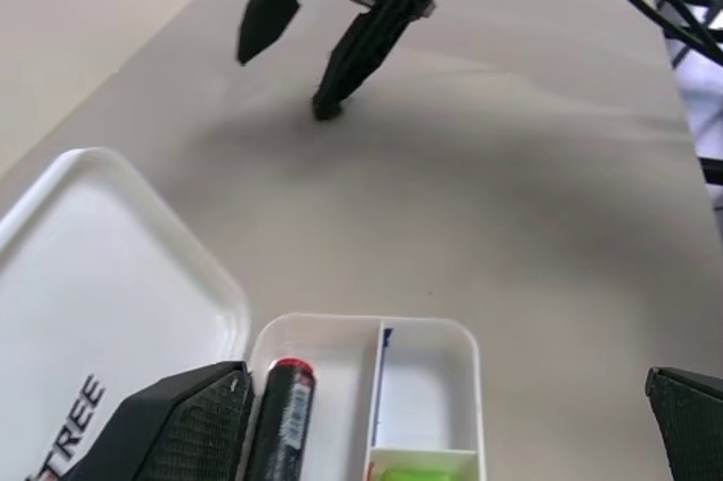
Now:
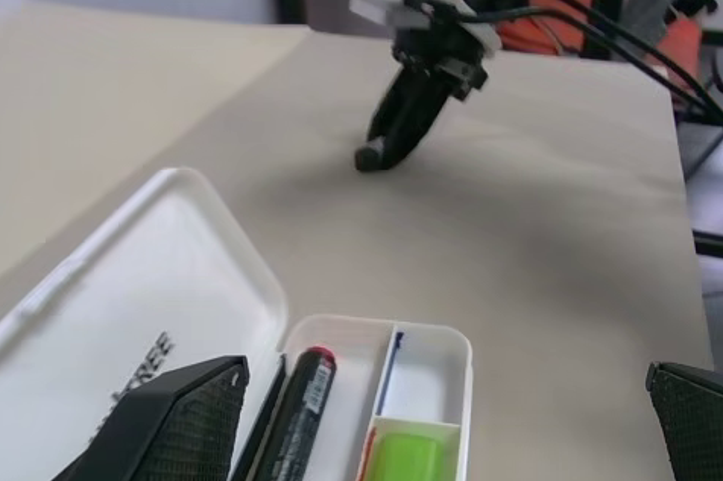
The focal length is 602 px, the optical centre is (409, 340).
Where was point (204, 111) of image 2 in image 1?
[121, 57]
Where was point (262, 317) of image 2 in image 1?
[217, 327]
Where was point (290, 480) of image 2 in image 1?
out of view
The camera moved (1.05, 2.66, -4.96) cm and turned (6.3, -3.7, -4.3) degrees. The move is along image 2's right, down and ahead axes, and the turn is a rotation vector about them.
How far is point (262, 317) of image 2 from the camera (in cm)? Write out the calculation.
In image 1: (217, 327)
Lens distortion: small
Corrected for the turn = (217, 327) rotated by (-6.3, 3.7, 4.3) degrees = (258, 380)
Shift in y = 380 - 317 = 63 px
Pixels from centre = 380 - 340 = 40 px
Depth = (focal length * move down - pixels from centre * move ahead) / shift = (602 * 2.66 - 40 * (-4.96)) / 63 = (1601.32 - (-198.4)) / 63 = 1799.72 / 63 = 28.6 cm
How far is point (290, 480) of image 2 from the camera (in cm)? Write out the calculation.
In image 1: out of view, so can't triangulate
Depth ~ 23.0 cm
